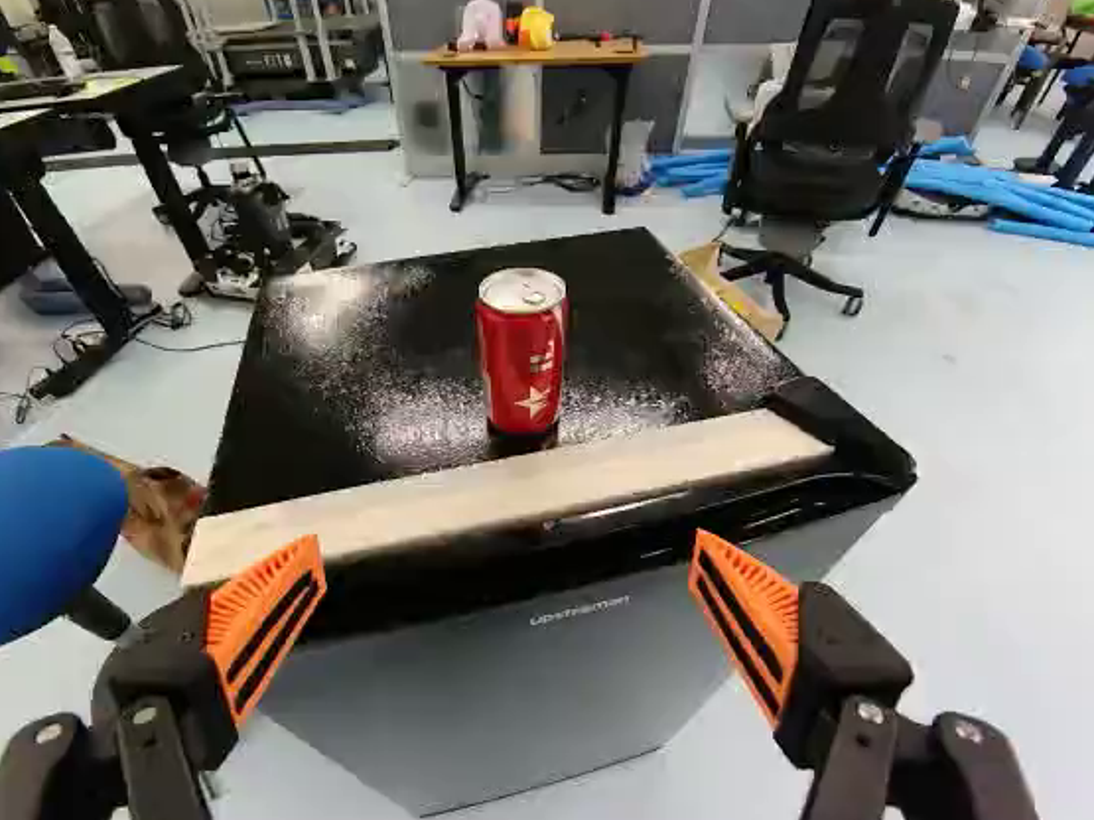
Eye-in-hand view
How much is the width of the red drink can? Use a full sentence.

To grasp the red drink can, the gripper must open about 5.5 cm.

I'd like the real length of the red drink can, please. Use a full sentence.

From one end to the other, the red drink can is roughly 11.6 cm.

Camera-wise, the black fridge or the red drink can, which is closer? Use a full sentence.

Checking the black fridge against the red drink can, the one with less depth is the red drink can.

